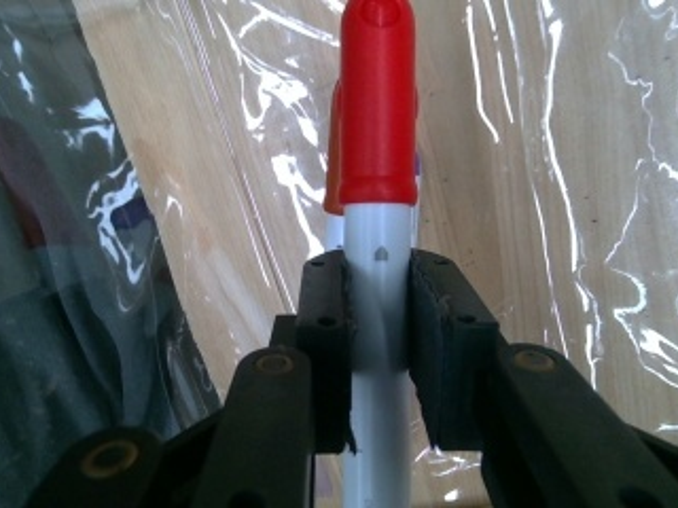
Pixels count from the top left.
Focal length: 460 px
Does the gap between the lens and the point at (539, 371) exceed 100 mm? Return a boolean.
False
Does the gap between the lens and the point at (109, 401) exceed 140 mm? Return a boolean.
True
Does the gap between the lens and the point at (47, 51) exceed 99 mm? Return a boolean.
True
